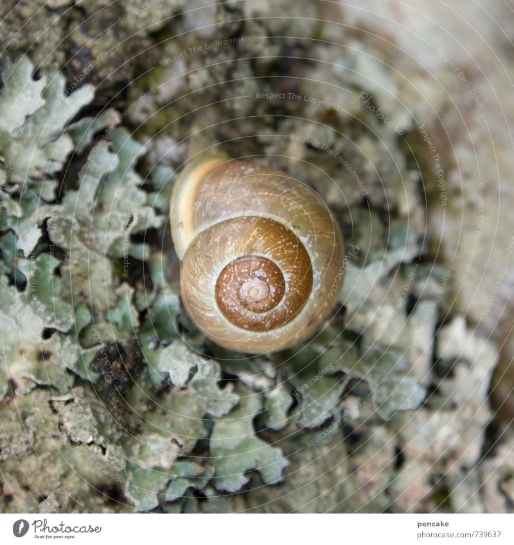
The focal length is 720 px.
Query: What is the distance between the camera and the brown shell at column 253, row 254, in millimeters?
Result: About 68mm
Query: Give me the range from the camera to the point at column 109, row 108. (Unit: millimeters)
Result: About 73mm
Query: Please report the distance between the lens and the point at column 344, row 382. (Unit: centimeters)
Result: About 7.5cm
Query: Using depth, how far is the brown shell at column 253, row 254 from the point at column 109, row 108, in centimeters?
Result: About 2.1cm
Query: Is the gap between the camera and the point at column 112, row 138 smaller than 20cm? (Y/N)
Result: Y
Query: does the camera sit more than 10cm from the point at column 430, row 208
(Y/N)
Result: N
